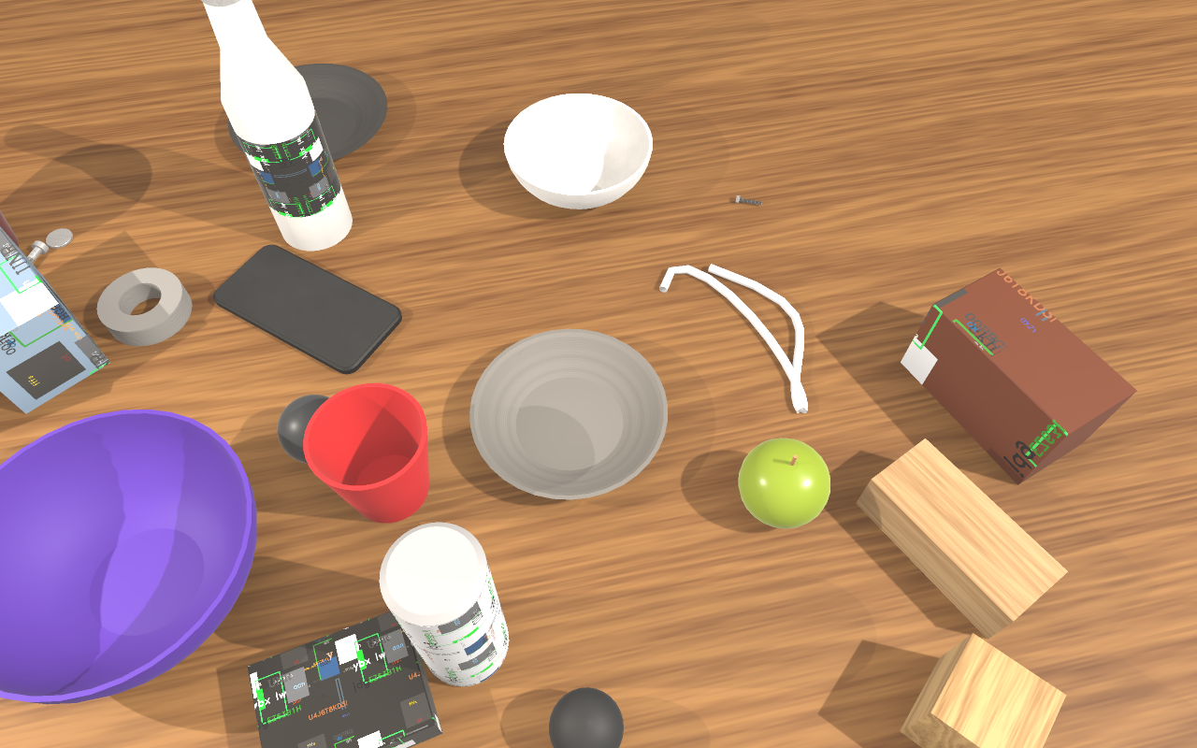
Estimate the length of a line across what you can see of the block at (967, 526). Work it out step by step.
Actual size ≈ 6.3 cm
Edge pixels: (922, 571), (993, 502)
Size in pixels = √((993 - 922)² + (571 - 502)²) = 99 px
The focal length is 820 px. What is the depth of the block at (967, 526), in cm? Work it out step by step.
Distance from the camera = focal length × actual size / size in pixels = 820 × 6.3 / 99 = 52.2 cm
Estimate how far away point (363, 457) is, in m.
0.573
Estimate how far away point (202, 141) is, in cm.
76.7
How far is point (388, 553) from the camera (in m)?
0.411
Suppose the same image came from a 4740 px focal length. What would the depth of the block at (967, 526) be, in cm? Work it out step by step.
Distance from the camera = focal length × actual size / size in pixels = 4740 × 6.3 / 99 = 301.6 cm
